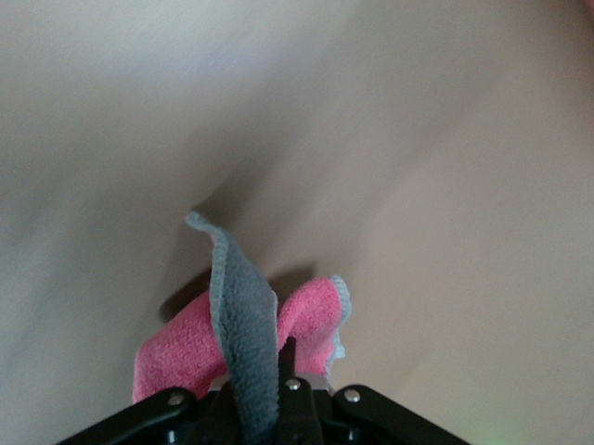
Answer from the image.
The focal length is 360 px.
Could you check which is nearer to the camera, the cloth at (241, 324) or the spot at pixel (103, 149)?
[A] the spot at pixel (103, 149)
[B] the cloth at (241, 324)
B
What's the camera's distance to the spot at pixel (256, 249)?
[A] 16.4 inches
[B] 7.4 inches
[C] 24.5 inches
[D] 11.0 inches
B
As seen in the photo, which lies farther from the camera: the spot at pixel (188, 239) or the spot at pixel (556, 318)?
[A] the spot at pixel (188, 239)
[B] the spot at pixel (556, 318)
B
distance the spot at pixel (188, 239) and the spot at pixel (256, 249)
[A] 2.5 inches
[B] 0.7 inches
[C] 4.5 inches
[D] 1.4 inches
D
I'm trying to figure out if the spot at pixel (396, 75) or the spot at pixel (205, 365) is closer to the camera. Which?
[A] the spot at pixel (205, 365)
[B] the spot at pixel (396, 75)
A
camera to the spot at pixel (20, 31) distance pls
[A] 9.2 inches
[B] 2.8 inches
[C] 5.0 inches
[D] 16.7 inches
C
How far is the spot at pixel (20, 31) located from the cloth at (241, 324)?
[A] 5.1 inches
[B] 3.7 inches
A
